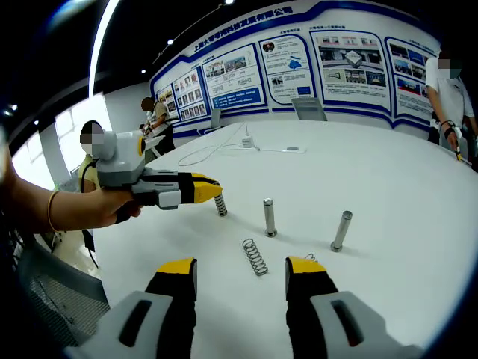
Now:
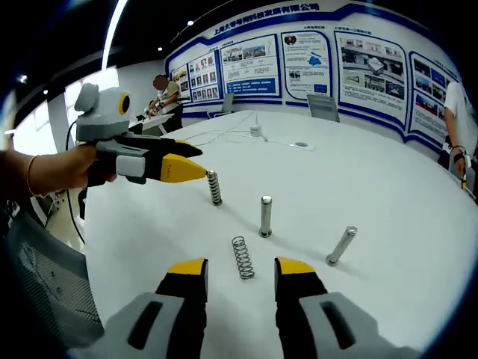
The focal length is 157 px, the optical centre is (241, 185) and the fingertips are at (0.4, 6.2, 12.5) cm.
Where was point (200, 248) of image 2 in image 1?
[214, 255]
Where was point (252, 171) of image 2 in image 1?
[251, 180]
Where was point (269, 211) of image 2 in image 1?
[272, 212]
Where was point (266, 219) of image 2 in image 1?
[270, 220]
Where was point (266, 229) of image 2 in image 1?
[271, 229]
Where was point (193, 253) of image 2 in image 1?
[207, 260]
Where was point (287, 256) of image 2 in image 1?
[296, 254]
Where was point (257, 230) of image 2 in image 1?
[263, 231]
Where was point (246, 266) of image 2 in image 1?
[259, 264]
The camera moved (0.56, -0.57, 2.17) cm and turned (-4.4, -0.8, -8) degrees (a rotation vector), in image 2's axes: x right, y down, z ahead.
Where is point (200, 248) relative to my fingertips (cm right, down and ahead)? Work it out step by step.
Match in image 1: (214, 255)
Lens distortion: small
With the camera's turn undone = (214, 255) rotated by (4.4, 0.8, 8) degrees = (209, 237)
Disparity in y = 237 - 248 = -11 px
Pixels from centre = 237 - 185 = 52 px
Depth = (focal length * move down - pixels from centre * move ahead) / disparity = (157 * (-0.57) - 52 * 2.17) / (-11) = (-89.49 - 112.84) / (-11) = -202.33 / (-11) = 18.4 cm
Right of the camera ~ -5.3 cm
Down from the camera ~ 8.1 cm
From the fingertips = (right, down, depth) - fingertips = (-5.3, 8.1, 18.4) - (0.4, 6.2, 12.5) = (-5.7, 1.9, 5.9) cm
Would the fingertips close on that exact spot? no
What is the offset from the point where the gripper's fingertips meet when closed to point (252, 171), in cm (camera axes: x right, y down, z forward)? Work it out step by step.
Match in image 1: (251, 180)
Lens distortion: small
With the camera's turn undone = (251, 180) rotated by (4.4, 0.8, 8) degrees = (255, 170)
Disparity in x = 255 - 252 = 3 px, too small to triangulate
Estimated depth ~ 33.7 cm
Right of the camera = (x - centre x) * depth / focal length = (252 - 241) * 33.7 / 157 = 2.4 cm
Down from the camera = (y - centre y) * depth / focal length = (171 - 185) * 33.7 / 157 = -3.0 cm
From the fingertips = (right, down, depth) - fingertips = (2.4, -3.0, 33.7) - (0.4, 6.2, 12.5) = (2.0, -9.2, 21.2) cm
Would the fingertips close on that exact spot? no
